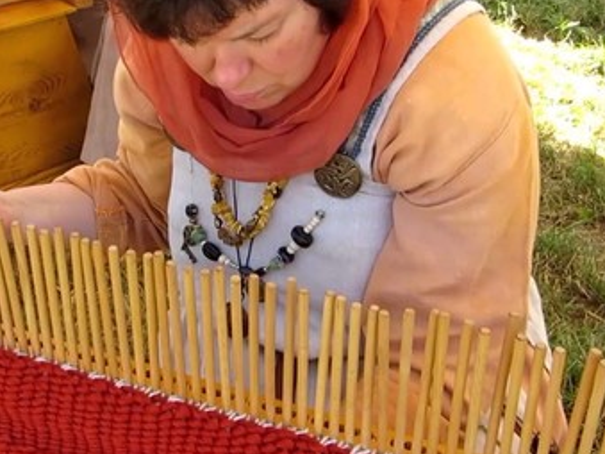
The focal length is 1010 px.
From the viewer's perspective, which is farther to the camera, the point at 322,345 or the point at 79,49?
the point at 79,49

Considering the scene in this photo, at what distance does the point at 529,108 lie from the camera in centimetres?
133

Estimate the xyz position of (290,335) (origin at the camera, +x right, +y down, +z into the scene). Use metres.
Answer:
(-0.01, 0.10, 0.98)

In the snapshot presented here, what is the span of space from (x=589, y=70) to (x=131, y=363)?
332cm

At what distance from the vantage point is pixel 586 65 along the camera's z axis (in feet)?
13.4

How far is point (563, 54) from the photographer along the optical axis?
417 cm

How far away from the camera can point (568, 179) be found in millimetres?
3351

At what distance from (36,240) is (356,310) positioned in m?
0.35

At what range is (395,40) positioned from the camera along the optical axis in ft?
4.12

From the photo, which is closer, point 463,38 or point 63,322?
point 63,322

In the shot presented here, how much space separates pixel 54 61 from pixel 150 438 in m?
1.93

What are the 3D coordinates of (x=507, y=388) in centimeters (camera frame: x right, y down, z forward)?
(19, 15, 94)

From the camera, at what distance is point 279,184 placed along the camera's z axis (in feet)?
4.52

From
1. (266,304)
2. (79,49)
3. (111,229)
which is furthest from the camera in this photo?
(79,49)

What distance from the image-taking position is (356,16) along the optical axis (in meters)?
1.17

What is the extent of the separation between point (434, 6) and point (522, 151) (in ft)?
0.72

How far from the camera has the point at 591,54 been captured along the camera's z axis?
13.6 ft

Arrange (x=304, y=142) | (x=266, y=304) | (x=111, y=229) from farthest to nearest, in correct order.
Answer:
(x=111, y=229), (x=304, y=142), (x=266, y=304)

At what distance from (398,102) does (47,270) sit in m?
0.49

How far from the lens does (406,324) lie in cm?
90

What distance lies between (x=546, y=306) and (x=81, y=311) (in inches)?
77.0

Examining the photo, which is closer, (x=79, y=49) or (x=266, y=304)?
(x=266, y=304)

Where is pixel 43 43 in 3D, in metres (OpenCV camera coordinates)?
(-0.71, -0.50, 2.70)
